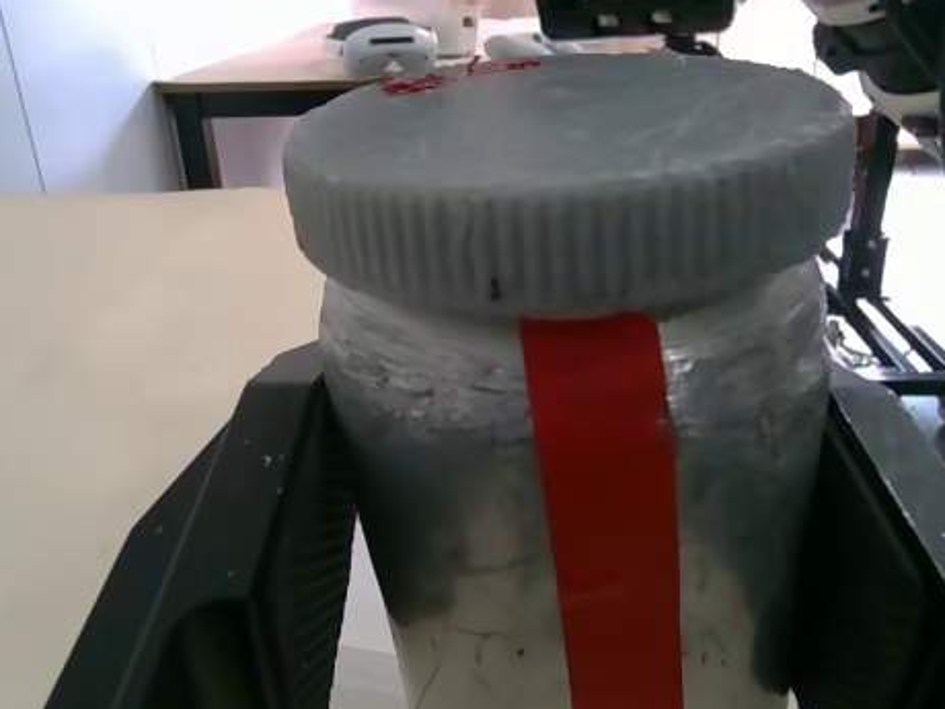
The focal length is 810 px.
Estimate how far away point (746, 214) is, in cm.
5.8
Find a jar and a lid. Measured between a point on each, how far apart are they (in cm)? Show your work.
Jar: pixel (596, 638), depth ≈ 6.8 cm
Lid: pixel (565, 183), depth ≈ 5.5 cm
Gap across the image ≈ 3.6 cm
Depth gap = 6.8 − 5.5 = 1.3 cm
Distance = √(gap across the image² + depth gap²) = √(3.6² + 1.3²) = 3.8 cm
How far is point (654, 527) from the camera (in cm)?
6.3
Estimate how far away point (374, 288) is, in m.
0.063
